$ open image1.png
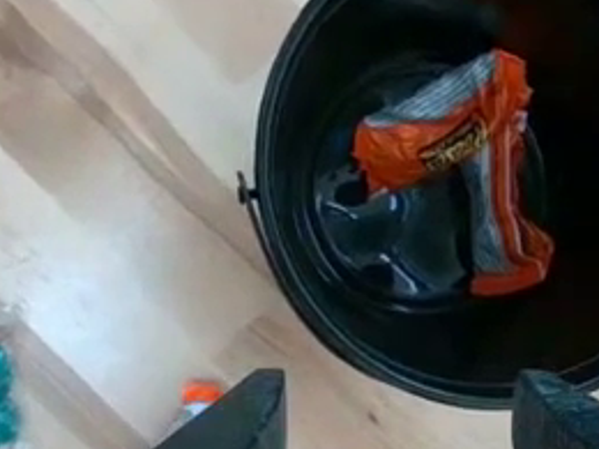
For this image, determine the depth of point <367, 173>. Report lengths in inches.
12.2
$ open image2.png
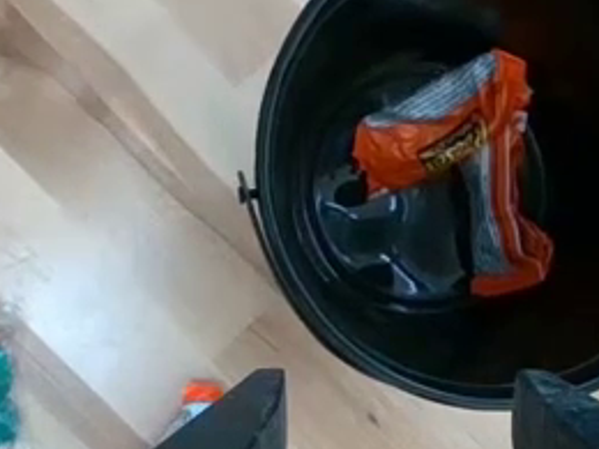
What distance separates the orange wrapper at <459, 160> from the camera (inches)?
12.1
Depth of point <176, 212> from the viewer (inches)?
12.7
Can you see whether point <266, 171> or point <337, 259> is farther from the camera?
point <337, 259>
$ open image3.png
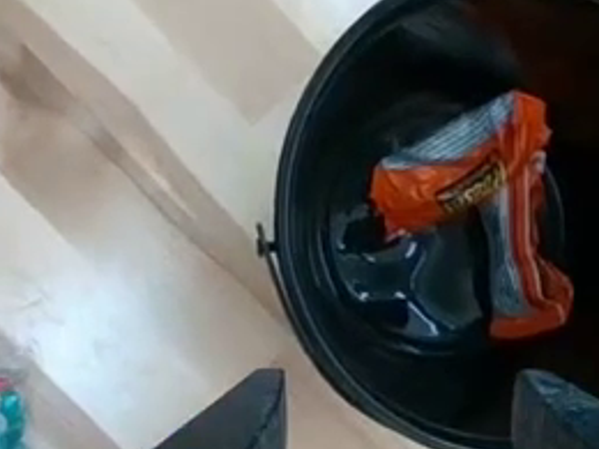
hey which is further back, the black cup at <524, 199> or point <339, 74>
black cup at <524, 199>
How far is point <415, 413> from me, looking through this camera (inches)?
8.5
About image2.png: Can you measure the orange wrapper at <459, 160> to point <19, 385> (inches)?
8.1
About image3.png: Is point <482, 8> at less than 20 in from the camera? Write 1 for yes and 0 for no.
1
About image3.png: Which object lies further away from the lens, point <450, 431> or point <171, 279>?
point <171, 279>
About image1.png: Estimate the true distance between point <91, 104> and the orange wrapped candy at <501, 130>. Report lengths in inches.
6.7
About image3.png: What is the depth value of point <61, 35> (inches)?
12.6
